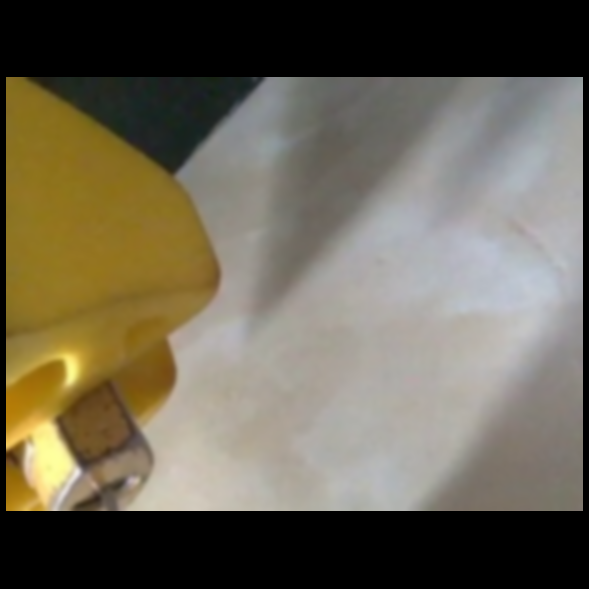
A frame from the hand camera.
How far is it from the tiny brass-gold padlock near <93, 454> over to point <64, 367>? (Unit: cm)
roughly 1.2 centimeters
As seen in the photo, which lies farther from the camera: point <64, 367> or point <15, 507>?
point <15, 507>
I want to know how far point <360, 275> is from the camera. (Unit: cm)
roughly 11.2 centimeters
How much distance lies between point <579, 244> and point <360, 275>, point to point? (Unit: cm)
roughly 3.0 centimeters
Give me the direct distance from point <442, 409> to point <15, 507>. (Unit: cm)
roughly 5.4 centimeters
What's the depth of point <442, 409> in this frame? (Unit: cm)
roughly 9.6 centimeters
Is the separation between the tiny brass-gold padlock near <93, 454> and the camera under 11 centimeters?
yep
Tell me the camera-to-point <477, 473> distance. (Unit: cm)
roughly 9.1 centimeters
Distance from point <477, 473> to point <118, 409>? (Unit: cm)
roughly 4.0 centimeters
